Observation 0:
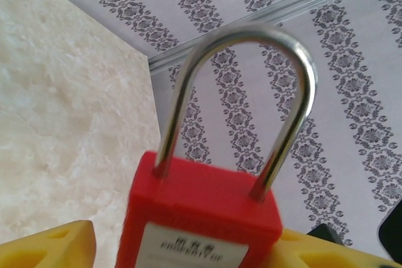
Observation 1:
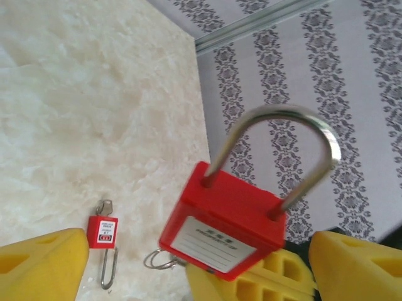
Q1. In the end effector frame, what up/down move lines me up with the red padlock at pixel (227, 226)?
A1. Up: 0.5 inches.

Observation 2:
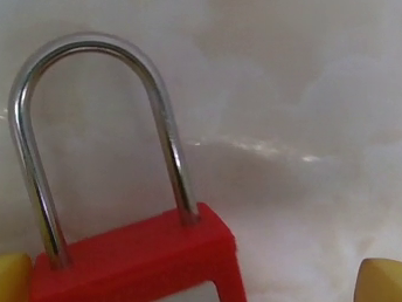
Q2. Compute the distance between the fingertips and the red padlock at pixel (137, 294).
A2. Roughly 0.6 inches.

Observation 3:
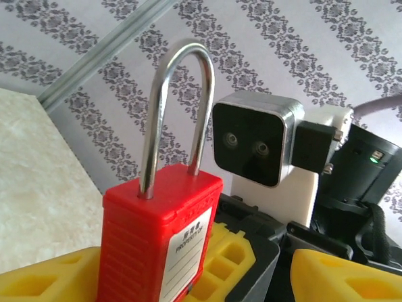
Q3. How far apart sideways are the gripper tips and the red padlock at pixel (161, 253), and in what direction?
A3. Left: 0.4 inches.

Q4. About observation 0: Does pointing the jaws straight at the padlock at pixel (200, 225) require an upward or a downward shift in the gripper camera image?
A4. Up.

